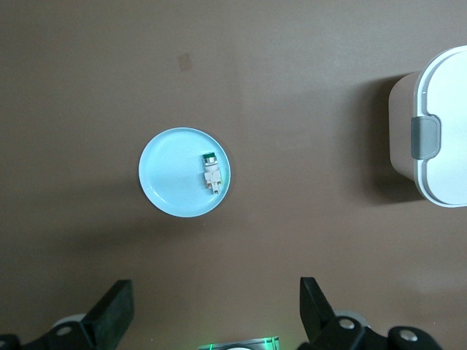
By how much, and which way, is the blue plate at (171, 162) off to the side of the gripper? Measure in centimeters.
left: 12.2 cm
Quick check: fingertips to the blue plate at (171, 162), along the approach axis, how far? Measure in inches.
roughly 16.5 in
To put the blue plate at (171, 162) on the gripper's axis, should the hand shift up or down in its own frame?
up
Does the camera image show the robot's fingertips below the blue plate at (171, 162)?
yes
